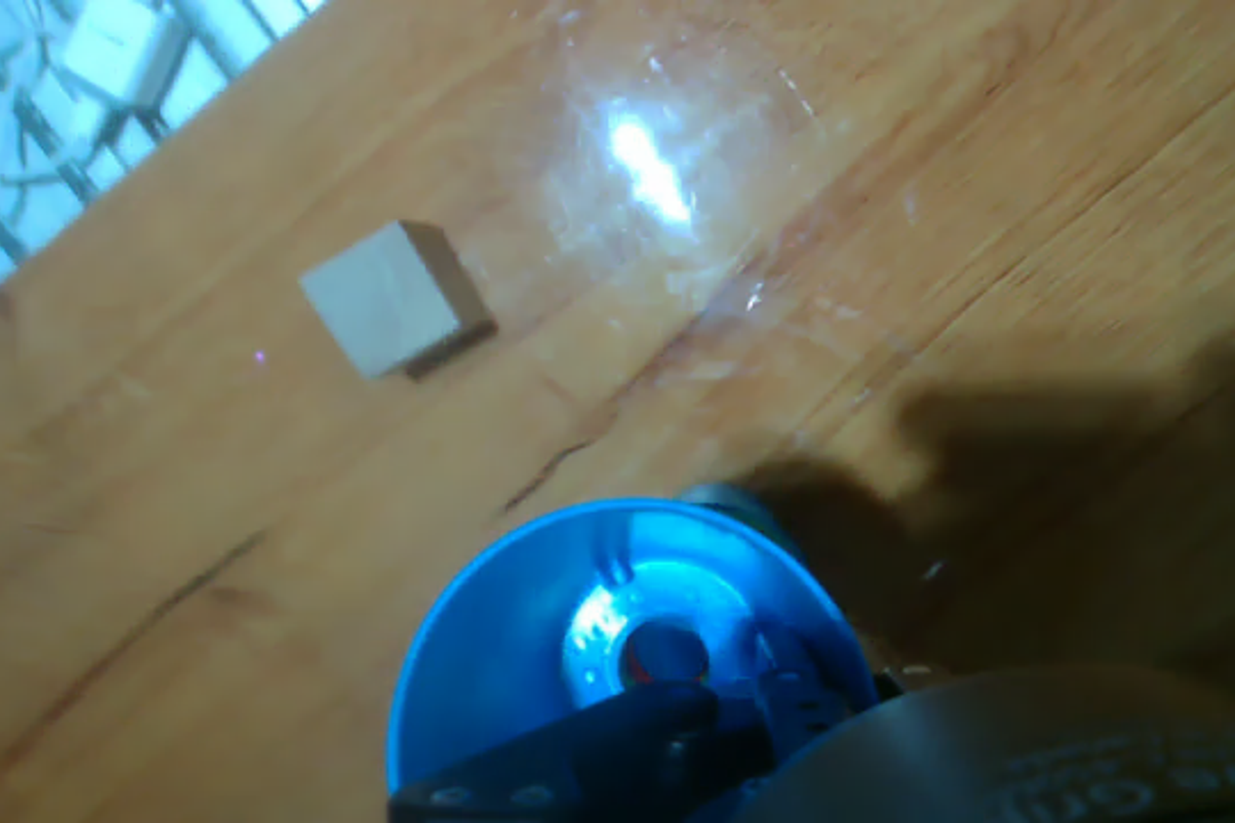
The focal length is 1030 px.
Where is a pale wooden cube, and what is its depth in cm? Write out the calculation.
Position in the image: (389, 293)
Edges: (336, 340), (459, 266)
Size in pixels = √((459 - 336)² + (340 - 266)²) = 144 px
True size ≈ 6.0 cm
Distance = focal length × true size / size in pixels = 1030 × 6.0 / 144 = 42.9 cm
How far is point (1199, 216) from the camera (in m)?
0.42
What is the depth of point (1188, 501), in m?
0.43
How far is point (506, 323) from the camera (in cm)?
45.7
